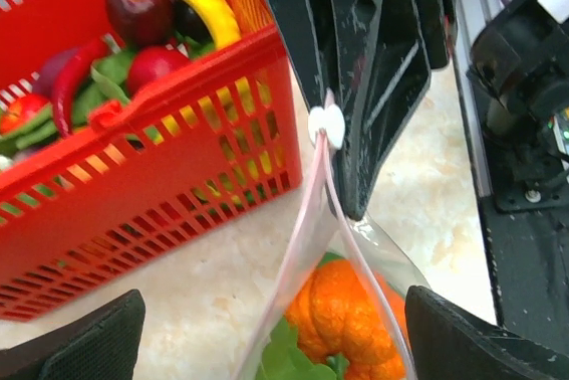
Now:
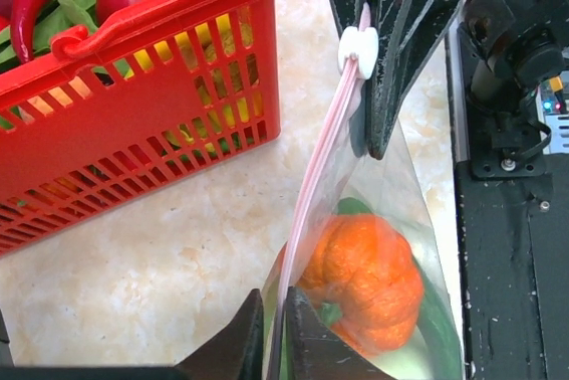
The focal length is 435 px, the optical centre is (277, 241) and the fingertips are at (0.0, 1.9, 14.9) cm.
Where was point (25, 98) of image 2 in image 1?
[65, 167]
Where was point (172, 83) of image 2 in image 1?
[198, 144]
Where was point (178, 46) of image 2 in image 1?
[202, 110]
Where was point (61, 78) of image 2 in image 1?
[98, 147]
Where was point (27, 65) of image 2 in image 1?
[68, 139]
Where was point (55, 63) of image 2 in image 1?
[92, 135]
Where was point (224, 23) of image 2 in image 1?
[243, 86]
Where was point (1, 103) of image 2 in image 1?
[44, 173]
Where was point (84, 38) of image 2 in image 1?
[119, 112]
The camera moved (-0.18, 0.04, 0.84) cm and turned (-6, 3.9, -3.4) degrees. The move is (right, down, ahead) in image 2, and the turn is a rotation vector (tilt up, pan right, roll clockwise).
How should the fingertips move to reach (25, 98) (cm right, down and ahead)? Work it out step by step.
Match in image 1: (65, 167)
Lens distortion: small
With the camera's turn undone = (65, 167) rotated by (6, -3.9, 3.4) degrees = (27, 101)
Parallax in y = 101 − 98 = 3 px, too small to triangulate
Estimated depth ≈ 27.9 cm
Right of the camera ≈ -16.3 cm
Down from the camera ≈ -9.3 cm
From the fingertips = (right, down, depth) − fingertips = (-16.3, -9.3, 27.9) − (0.0, 1.9, 14.9) = (-16.3, -11.2, 13.0) cm
Between the fingers? no
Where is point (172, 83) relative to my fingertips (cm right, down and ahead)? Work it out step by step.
Match in image 1: (198, 144)
Lens distortion: small
With the camera's turn undone = (198, 144) rotated by (6, -3.9, 3.4) degrees = (172, 87)
Parallax in y = 87 − 83 = 4 px, too small to triangulate
Estimated depth ≈ 33.5 cm
Right of the camera = (x − centre x) × depth ÷ focal length = (172 − 277) × 33.5 ÷ 435 = -8.1 cm
Down from the camera = (y − centre y) × depth ÷ focal length = (83 − 241) × 33.5 ÷ 435 = -12.2 cm
From the fingertips = (right, down, depth) − fingertips = (-8.1, -12.2, 33.5) − (0.0, 1.9, 14.9) = (-8.1, -14.1, 18.6) cm
Between the fingers? no
